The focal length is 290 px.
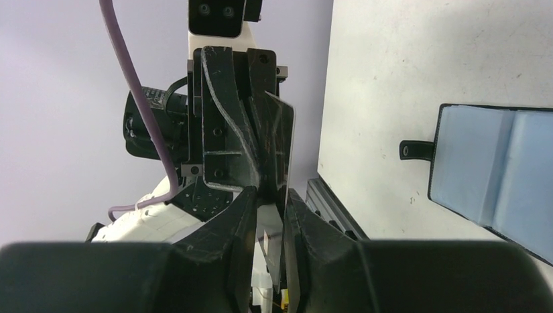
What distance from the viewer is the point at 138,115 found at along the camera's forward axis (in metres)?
0.267

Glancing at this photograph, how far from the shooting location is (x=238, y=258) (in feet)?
0.262

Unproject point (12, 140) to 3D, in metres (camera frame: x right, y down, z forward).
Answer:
(-0.586, -0.036, 0.635)

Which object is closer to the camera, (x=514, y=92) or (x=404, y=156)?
(x=514, y=92)

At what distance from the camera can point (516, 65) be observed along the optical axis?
0.223 metres

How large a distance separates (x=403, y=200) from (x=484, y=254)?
36.7cm

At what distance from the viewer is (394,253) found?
0.108ft

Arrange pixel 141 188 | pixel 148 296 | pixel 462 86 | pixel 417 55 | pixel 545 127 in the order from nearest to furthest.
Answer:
pixel 148 296, pixel 545 127, pixel 462 86, pixel 417 55, pixel 141 188

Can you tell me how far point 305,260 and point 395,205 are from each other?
0.363 metres

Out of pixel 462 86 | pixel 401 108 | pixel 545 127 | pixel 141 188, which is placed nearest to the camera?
pixel 545 127

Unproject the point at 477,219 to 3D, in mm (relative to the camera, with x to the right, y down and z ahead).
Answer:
(171, 54, 245)

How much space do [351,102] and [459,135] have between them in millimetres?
272

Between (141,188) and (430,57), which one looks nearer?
(430,57)

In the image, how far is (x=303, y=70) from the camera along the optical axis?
27.43 inches

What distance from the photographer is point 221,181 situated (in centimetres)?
20.4

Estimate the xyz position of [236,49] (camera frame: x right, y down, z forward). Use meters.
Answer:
(-0.032, -0.087, 0.238)

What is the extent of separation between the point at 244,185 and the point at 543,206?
199 millimetres

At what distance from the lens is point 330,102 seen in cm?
63.0

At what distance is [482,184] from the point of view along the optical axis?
0.793ft

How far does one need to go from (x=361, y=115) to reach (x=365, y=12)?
0.542 ft

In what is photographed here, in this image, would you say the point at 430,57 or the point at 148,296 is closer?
the point at 148,296

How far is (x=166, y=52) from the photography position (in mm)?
641

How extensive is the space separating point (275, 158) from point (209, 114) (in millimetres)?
79
